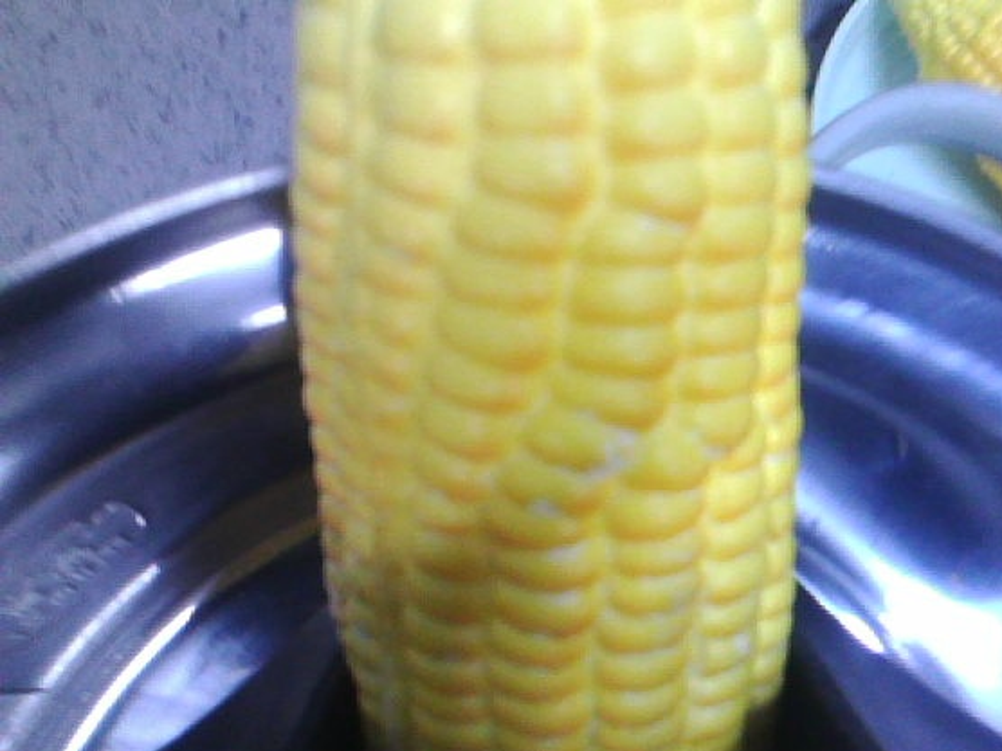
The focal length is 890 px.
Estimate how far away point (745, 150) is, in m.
0.072
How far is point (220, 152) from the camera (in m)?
0.243
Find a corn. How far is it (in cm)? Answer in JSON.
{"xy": [550, 193], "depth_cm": 6.8}
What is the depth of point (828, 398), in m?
0.141
